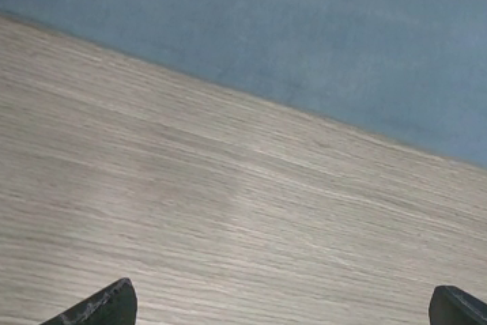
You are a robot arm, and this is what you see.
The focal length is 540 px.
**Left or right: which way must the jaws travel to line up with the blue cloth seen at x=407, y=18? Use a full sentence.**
In the photo, the blue cloth seen at x=407, y=18 is found to the right of the gripper.

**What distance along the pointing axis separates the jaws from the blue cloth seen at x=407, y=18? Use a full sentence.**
The blue cloth seen at x=407, y=18 lies ahead of the gripper tips, along the gripper axis, by 210mm.

